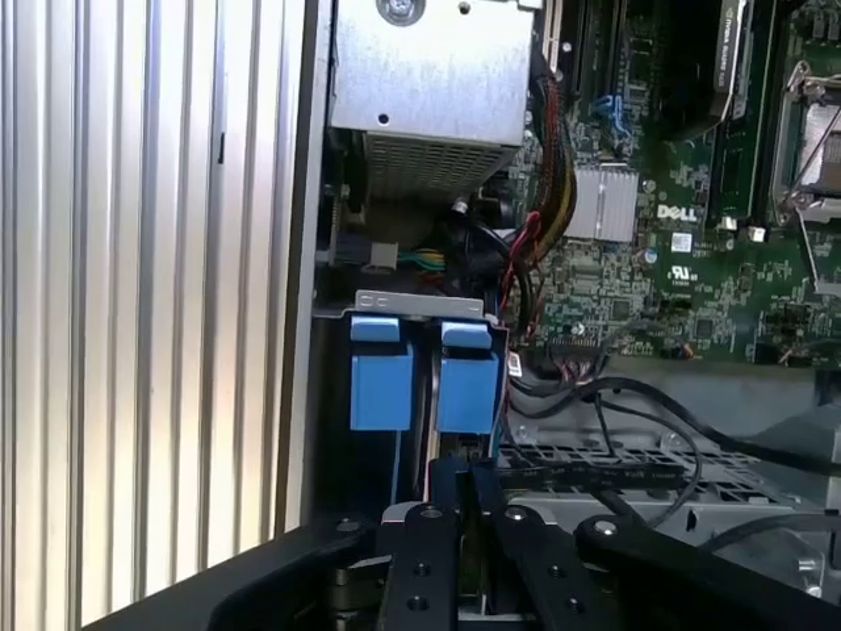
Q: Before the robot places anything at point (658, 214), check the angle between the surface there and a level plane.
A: 4 deg
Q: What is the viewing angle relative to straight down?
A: 6 deg
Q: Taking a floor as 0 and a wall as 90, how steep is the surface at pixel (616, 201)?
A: 9 deg
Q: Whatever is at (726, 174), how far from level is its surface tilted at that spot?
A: 81 deg
